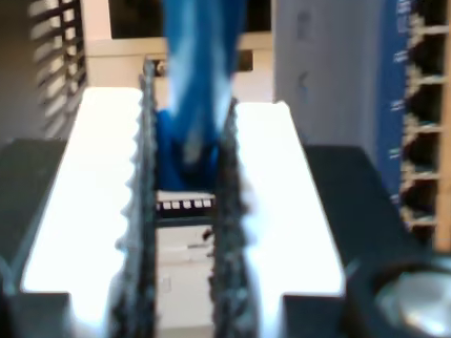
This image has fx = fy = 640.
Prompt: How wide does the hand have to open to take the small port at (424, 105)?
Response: 0.01 meters

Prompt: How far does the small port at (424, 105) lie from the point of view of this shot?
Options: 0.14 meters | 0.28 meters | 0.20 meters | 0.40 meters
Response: 0.20 meters

